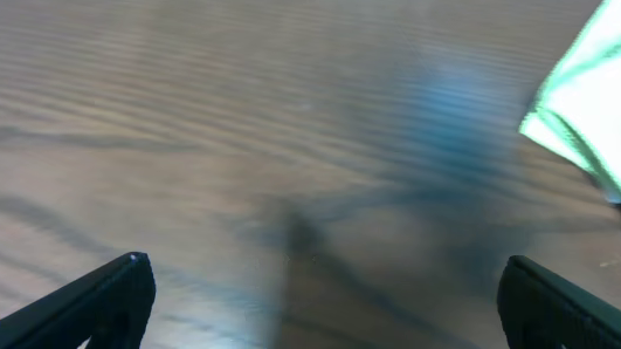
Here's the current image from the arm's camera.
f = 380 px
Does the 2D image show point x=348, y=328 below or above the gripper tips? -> below
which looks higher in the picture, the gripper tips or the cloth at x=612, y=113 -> the cloth at x=612, y=113
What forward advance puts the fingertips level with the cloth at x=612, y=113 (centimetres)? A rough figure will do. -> 11 centimetres
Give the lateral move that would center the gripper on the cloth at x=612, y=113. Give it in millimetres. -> 154 millimetres to the right
